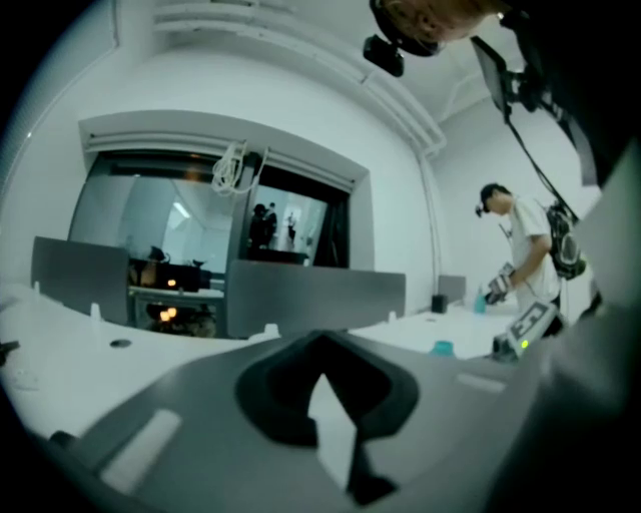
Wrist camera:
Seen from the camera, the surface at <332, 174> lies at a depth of 41.2 in.
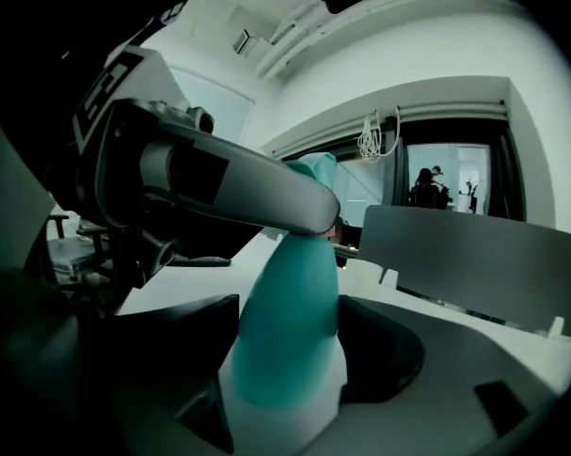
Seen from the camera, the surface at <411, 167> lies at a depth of 31.6 in.
